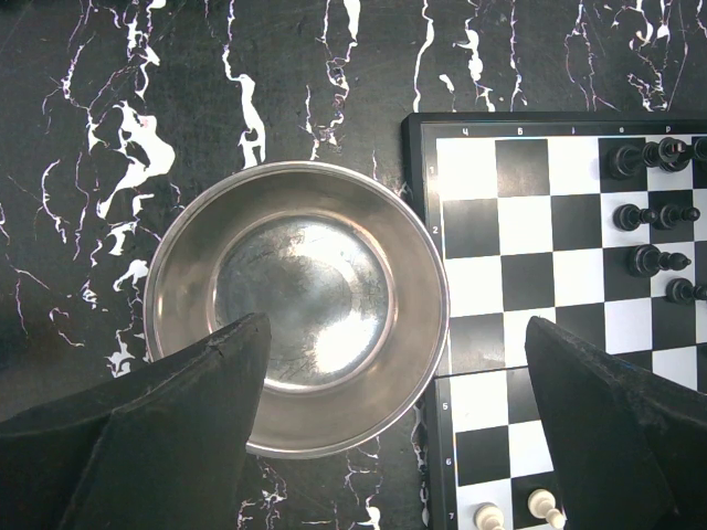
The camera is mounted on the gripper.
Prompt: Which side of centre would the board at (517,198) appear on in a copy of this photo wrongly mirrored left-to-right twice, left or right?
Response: right

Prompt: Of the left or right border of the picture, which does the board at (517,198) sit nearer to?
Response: right

